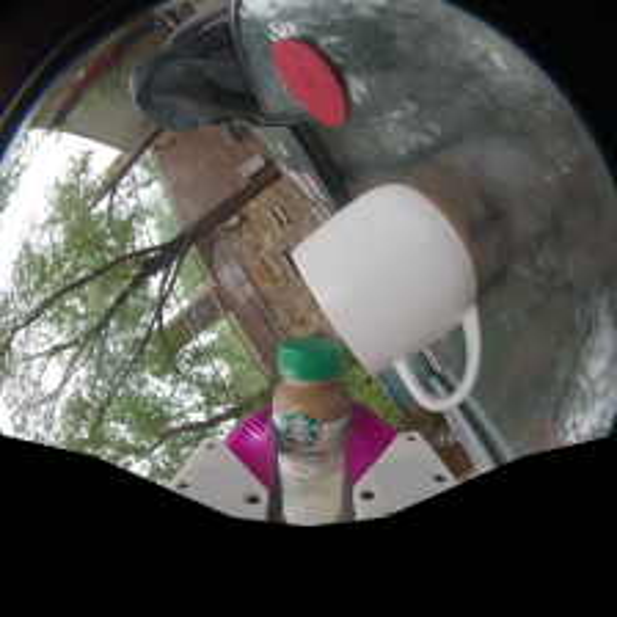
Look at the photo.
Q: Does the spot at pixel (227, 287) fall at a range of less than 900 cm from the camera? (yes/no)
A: yes
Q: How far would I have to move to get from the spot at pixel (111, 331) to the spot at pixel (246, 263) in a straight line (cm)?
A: Best guess: 308.4 cm.
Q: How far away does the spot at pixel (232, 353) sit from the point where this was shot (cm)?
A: The camera is 384.0 cm from the spot at pixel (232, 353).
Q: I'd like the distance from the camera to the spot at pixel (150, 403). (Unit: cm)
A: The spot at pixel (150, 403) sits about 345.6 cm away.
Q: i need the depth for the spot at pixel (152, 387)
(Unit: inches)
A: Around 139.6 in.
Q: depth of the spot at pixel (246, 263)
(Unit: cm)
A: The depth is 380.2 cm.
